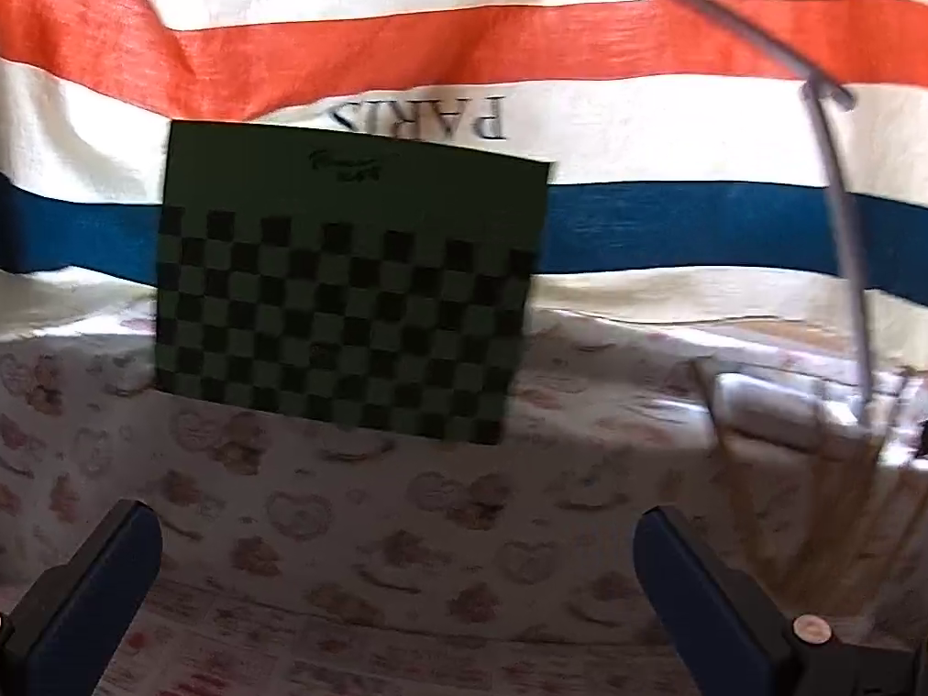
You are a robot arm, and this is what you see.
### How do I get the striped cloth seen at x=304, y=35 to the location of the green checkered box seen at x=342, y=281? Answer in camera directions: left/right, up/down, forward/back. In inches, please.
1.1 right / 5.9 down / 1.7 back

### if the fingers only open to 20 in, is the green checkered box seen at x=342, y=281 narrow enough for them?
yep

